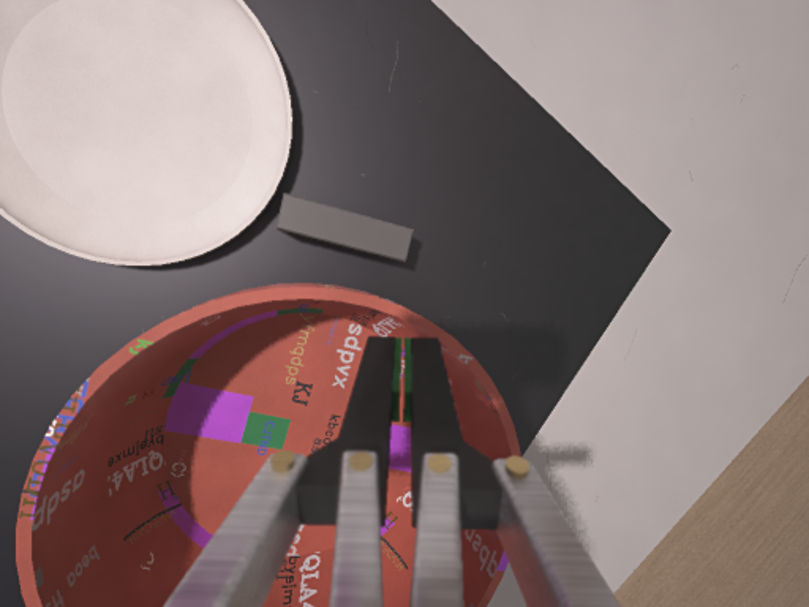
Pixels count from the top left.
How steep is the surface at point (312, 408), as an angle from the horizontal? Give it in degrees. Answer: roughly 0 deg
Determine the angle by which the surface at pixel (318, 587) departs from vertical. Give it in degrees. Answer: roughly 22 deg
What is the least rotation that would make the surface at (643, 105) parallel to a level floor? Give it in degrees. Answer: roughly 0 deg
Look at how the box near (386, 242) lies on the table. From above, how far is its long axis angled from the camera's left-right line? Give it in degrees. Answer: roughly 14 deg
